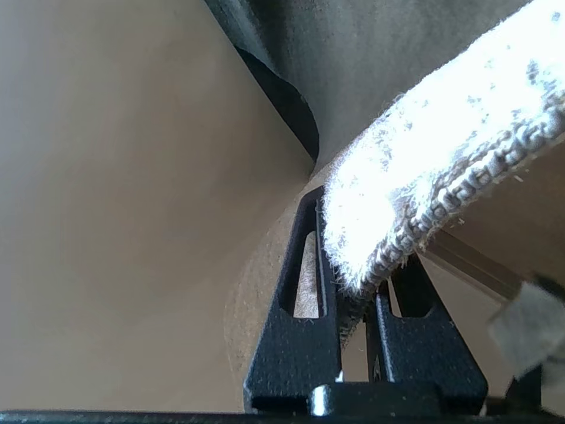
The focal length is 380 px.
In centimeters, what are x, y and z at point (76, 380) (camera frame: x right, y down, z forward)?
(-19.6, 16.2, 37.8)

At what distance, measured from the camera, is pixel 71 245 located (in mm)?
307

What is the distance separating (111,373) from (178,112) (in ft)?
0.921

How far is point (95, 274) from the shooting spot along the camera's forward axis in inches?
13.13

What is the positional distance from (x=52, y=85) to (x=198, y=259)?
0.703ft

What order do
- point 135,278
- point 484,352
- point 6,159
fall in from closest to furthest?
point 6,159 → point 135,278 → point 484,352

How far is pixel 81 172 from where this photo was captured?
0.931 ft

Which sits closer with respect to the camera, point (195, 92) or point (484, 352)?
point (195, 92)

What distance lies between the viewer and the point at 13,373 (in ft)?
1.085

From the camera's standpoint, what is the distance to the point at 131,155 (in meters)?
0.300

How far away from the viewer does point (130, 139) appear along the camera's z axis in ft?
0.964

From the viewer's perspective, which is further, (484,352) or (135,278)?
(484,352)

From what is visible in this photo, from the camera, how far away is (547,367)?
1.529 feet

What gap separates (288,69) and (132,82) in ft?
1.347

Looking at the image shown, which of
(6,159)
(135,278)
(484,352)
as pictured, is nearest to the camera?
(6,159)

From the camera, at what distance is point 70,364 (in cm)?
36.4

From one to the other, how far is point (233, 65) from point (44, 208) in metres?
0.178

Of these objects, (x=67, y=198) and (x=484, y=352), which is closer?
(x=67, y=198)

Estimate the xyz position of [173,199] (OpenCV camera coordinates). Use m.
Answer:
(-0.096, -0.011, 0.347)

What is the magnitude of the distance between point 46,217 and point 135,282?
10.8cm

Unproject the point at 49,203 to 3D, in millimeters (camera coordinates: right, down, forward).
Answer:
(-163, -6, 280)

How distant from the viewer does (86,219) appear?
30.4cm

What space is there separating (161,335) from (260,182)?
7.89 inches
